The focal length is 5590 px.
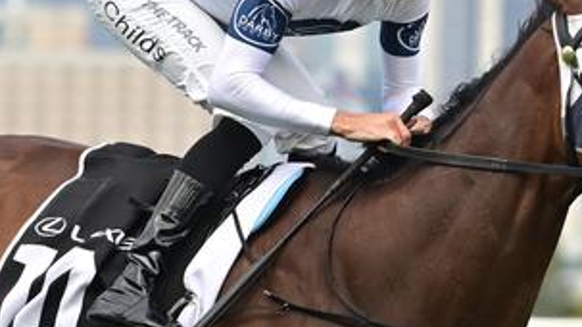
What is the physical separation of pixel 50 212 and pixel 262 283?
1204mm

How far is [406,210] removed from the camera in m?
13.0

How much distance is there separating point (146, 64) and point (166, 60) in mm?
65

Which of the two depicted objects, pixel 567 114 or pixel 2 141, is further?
pixel 2 141

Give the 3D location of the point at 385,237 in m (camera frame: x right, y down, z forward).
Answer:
(0.22, 0.17, 12.98)

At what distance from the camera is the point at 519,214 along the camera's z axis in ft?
41.7

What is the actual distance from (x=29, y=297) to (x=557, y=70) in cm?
177

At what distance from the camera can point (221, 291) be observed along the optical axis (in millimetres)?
13218

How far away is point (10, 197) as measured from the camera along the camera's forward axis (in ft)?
47.7

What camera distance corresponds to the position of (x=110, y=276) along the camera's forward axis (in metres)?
13.7

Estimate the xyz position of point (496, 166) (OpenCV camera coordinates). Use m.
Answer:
(0.47, 0.01, 12.75)

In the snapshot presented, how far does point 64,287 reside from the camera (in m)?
13.8

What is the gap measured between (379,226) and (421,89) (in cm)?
100

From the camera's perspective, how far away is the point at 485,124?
12970 millimetres

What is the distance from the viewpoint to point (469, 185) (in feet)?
42.1

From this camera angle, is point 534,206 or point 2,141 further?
point 2,141

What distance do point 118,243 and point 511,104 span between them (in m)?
1.29

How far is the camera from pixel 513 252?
12705 millimetres

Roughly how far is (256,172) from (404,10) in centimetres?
65

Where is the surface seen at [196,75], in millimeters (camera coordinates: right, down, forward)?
(-239, -222, 14224)
